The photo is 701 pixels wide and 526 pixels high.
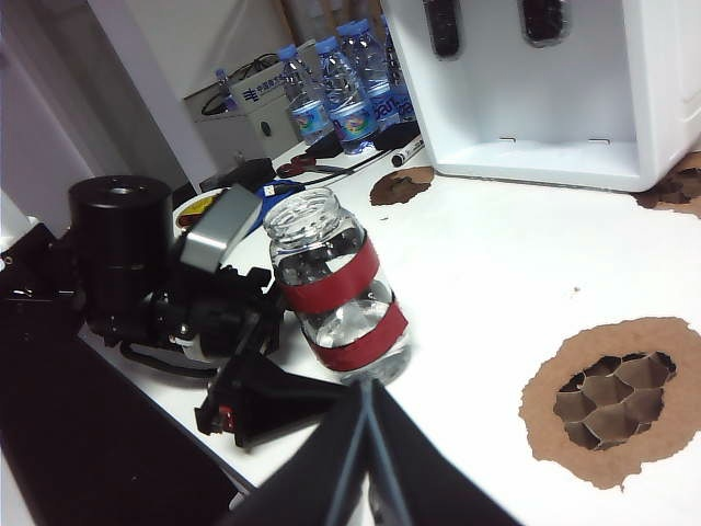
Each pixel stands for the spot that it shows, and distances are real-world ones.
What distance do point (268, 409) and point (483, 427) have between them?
0.128 m

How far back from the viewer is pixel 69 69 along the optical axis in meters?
3.530

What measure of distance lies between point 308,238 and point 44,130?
402.9 centimetres

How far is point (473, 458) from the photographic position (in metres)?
0.257

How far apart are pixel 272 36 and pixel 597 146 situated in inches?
95.17

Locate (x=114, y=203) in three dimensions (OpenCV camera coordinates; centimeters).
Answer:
(-14.4, -3.5, 29.7)

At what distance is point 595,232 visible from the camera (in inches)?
14.78

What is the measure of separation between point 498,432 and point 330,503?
214mm

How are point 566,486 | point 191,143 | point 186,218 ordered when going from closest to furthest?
point 566,486
point 186,218
point 191,143

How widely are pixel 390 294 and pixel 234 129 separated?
202.0 centimetres

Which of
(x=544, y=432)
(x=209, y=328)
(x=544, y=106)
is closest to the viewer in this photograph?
(x=544, y=432)

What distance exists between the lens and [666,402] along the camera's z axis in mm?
243

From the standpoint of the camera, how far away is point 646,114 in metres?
0.357

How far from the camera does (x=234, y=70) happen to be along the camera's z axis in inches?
96.56

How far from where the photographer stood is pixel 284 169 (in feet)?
2.712

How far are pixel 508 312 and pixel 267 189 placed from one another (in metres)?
0.445

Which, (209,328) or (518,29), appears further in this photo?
(518,29)

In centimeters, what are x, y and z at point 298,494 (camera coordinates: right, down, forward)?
(-0.8, 3.2, 6.8)

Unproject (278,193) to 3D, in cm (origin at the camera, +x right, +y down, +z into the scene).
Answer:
(-10.9, -9.5, 69.6)

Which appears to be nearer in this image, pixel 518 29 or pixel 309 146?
pixel 518 29

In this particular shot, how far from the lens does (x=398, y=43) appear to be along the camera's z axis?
50.8 centimetres

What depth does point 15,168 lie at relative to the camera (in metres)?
3.492

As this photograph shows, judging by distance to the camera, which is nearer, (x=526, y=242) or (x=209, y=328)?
(x=209, y=328)
